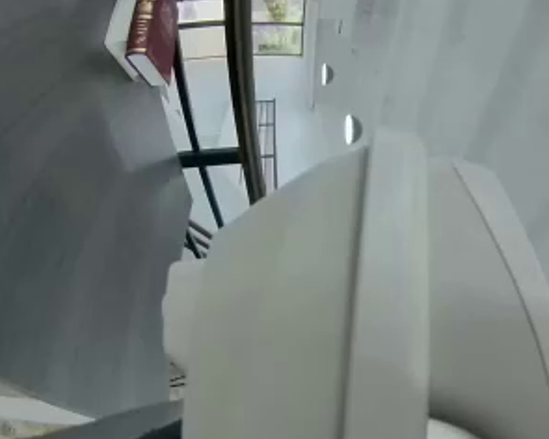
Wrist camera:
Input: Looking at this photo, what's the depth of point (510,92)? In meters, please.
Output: Approximately 2.418 m
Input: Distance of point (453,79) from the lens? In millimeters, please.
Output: Approximately 3462 mm
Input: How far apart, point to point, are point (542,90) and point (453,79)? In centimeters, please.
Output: Approximately 168.6 cm
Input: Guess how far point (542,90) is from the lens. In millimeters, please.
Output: Approximately 1947 mm
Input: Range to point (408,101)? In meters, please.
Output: Approximately 4.774 m
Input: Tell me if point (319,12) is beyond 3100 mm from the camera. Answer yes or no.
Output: Yes
